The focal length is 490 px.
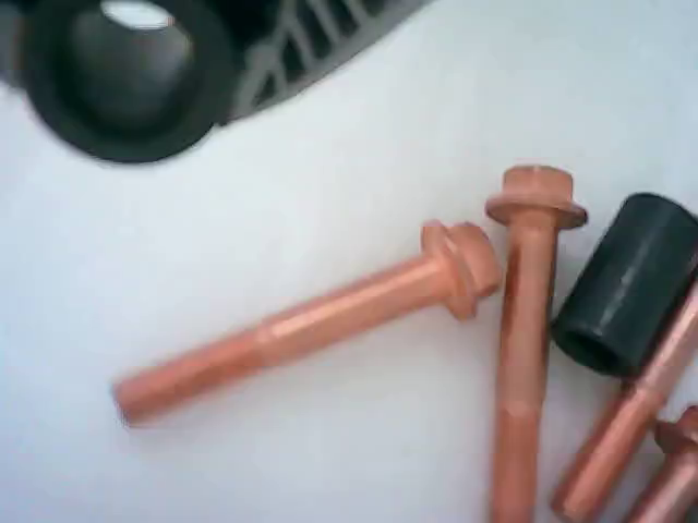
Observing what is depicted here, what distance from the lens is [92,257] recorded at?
0.229 metres

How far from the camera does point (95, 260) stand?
229 mm

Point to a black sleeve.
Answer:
(120, 81)

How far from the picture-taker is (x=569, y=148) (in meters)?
0.218
